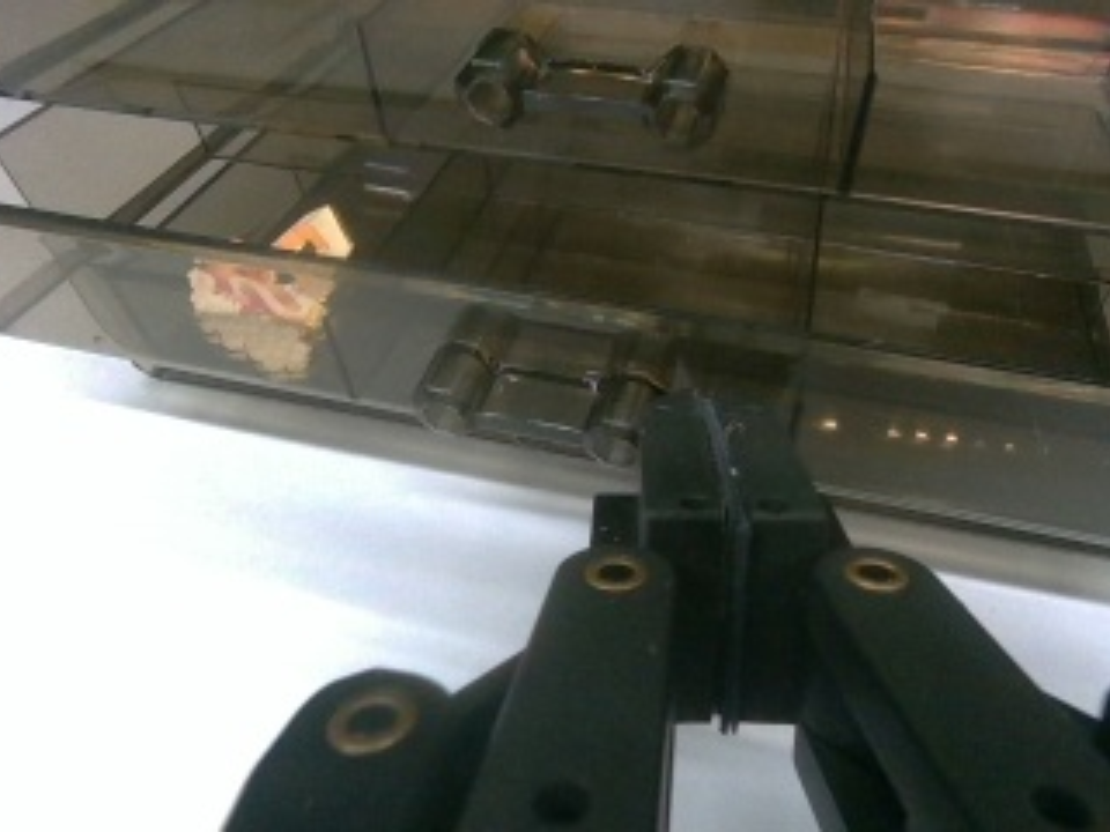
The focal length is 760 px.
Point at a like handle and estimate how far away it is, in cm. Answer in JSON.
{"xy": [587, 84], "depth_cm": 10.3}
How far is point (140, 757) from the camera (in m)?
0.13
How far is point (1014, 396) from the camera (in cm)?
11.7
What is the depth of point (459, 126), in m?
0.11
